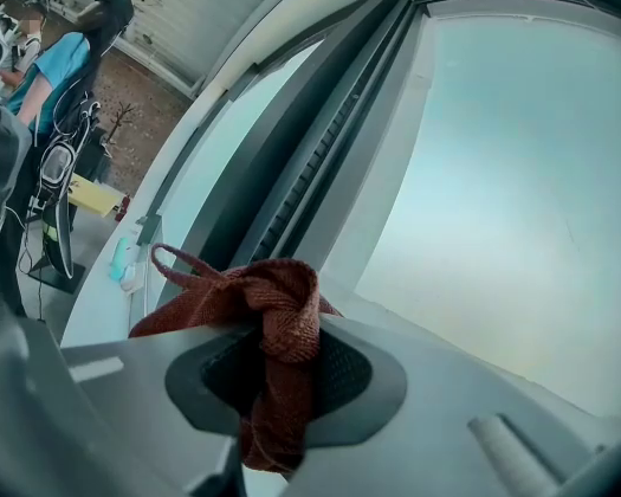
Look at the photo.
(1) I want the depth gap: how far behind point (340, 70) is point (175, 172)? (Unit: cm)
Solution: 118.7
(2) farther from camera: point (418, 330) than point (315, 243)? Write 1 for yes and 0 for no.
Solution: 0
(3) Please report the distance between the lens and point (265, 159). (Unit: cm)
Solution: 15.9
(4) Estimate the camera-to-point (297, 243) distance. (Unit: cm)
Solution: 17.1
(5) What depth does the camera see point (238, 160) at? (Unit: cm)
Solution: 17.6
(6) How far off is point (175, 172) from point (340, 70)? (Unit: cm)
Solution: 187.8
